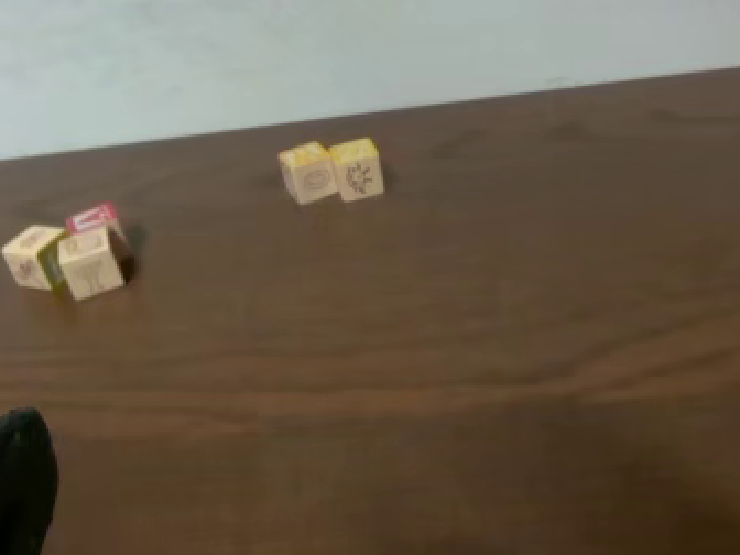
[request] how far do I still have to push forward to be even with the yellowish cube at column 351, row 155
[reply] 372 millimetres.
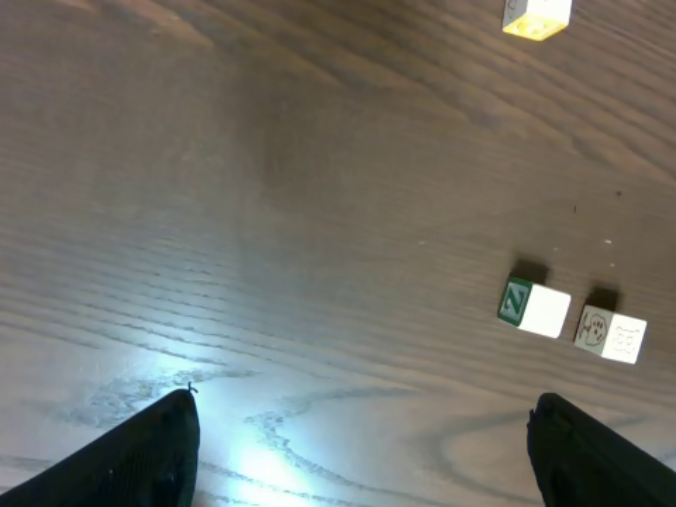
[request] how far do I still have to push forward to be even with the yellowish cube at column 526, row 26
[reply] 247 millimetres.
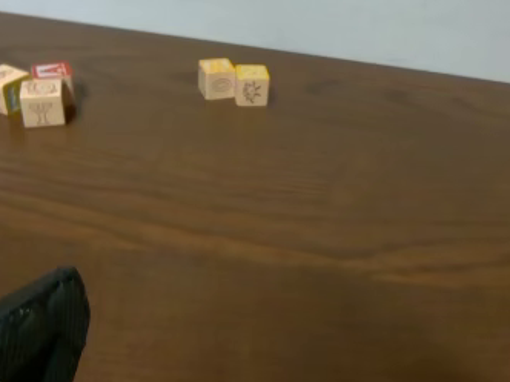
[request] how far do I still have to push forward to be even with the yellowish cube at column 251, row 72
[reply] 377 millimetres.
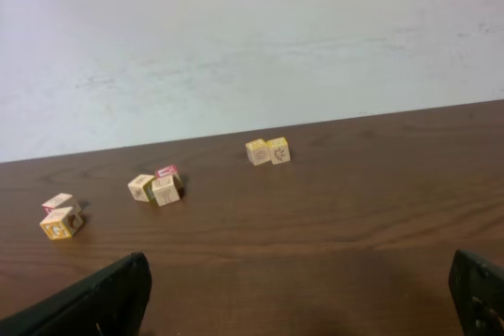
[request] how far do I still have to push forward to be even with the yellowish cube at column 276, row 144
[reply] 372 millimetres.
